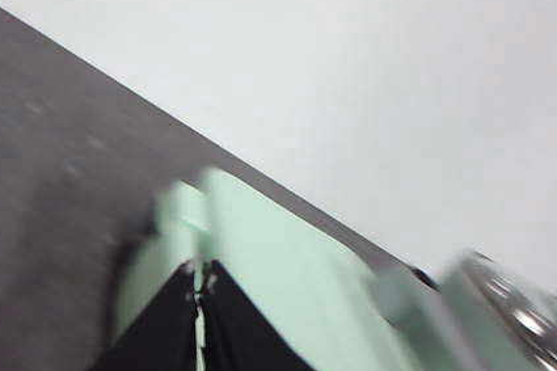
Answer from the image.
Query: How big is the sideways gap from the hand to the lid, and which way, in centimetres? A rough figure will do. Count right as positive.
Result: 25
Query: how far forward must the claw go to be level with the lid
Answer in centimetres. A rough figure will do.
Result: 24
